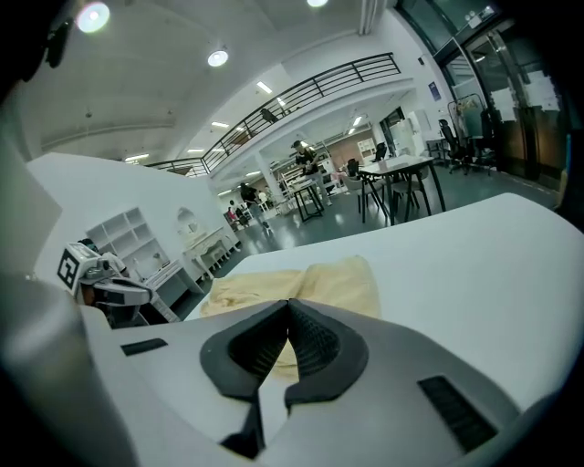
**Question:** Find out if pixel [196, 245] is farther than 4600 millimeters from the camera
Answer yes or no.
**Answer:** no

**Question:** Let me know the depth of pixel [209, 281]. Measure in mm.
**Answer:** 2444 millimeters

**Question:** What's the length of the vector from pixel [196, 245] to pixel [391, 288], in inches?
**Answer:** 116.5 inches

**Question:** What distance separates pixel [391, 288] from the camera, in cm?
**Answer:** 20.2 centimeters

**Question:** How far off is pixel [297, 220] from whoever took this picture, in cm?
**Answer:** 356.5 centimeters

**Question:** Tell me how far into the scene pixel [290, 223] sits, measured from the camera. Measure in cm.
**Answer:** 353.4 centimeters

